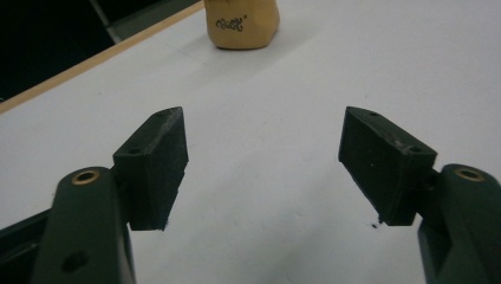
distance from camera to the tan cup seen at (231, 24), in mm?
272 mm
